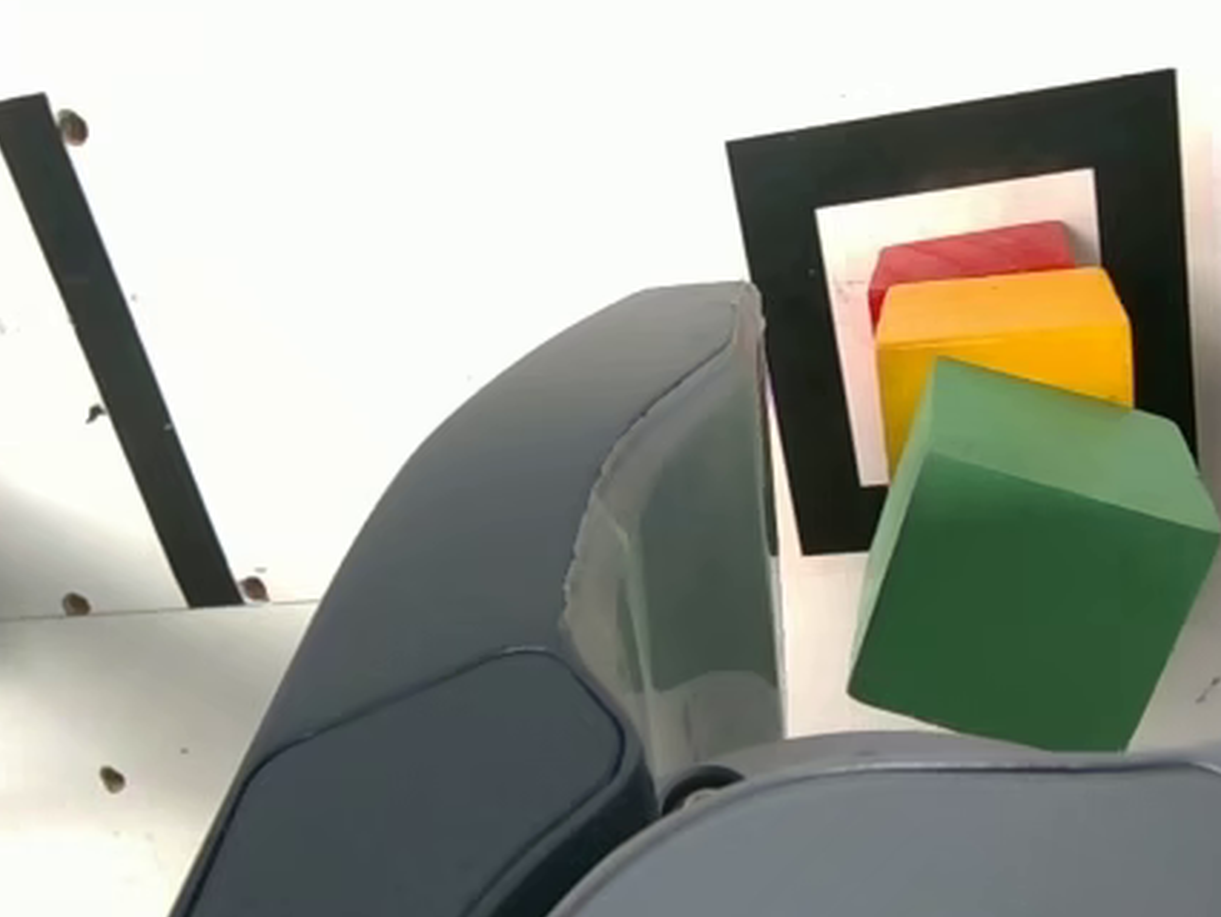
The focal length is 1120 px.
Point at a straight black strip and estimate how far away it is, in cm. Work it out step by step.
Pixel: (113, 353)
Endpoints: (13, 98), (215, 603)
Size in pixels = √((215 - 13)² + (603 - 98)²) = 544 px
Real size ≈ 14.9 cm
Distance = focal length × real size / size in pixels = 1120 × 14.9 / 544 = 30.7 cm
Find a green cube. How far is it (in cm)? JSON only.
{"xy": [1033, 560], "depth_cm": 14.9}
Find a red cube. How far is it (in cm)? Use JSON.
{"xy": [973, 256], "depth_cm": 23.7}
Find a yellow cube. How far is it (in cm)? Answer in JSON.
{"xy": [996, 353], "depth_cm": 17.9}
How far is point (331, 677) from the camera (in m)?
0.07
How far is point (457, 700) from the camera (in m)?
0.07
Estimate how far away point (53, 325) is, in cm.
30.7
